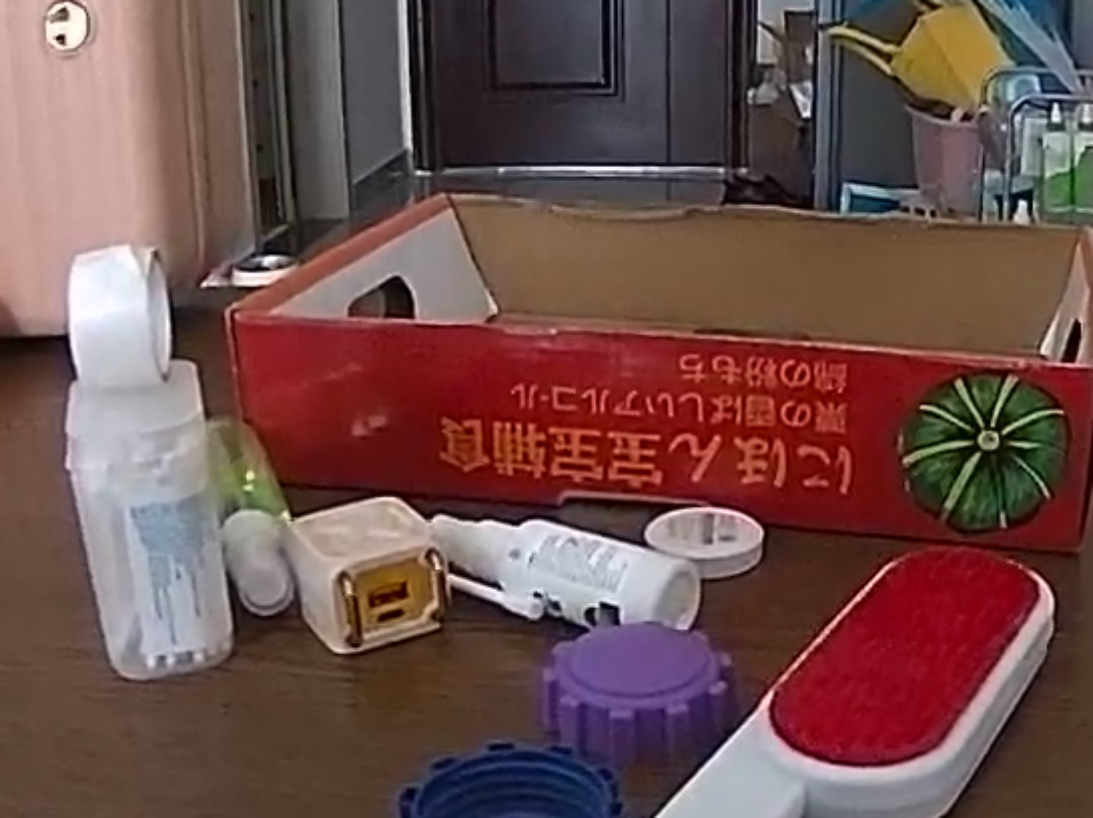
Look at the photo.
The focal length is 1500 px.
When swapping the charger plug and the purple cap located at x=642, y=686, which object travels toward the right of the frame: the charger plug or the purple cap located at x=642, y=686?
Answer: the charger plug
Interpolating halfway from the purple cap located at x=642, y=686 toward the charger plug, is the new point to the right or left of where you started?
Answer: left
